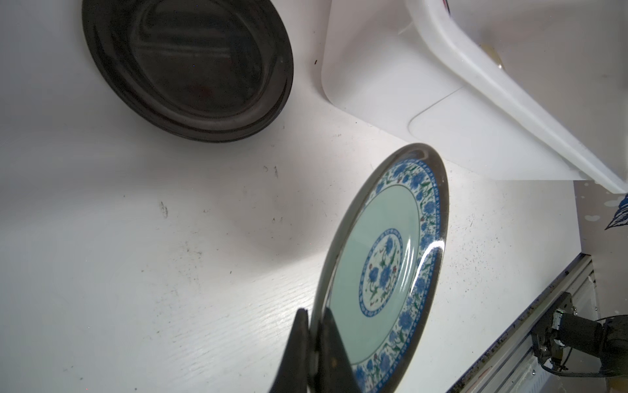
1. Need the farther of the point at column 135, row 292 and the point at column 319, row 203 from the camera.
The point at column 319, row 203 is the more distant one.
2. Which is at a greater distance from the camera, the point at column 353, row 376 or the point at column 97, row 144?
The point at column 97, row 144 is the more distant one.
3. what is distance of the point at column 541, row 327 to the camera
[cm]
The point at column 541, row 327 sits about 45.6cm away.
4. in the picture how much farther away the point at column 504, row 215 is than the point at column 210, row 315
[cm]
The point at column 504, row 215 sits 23.4cm further back.
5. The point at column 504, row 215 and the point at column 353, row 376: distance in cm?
50.8cm or so.
